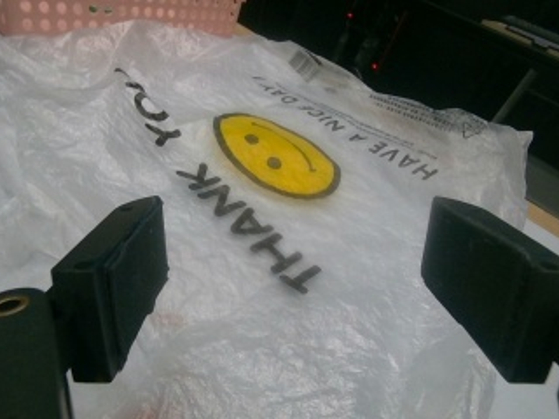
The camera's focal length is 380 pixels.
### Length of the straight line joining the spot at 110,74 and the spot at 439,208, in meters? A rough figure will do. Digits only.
0.35

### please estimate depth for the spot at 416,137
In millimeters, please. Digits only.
422

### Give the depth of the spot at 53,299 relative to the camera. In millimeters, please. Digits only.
67

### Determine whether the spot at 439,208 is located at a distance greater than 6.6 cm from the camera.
yes

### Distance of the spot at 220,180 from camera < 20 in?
yes

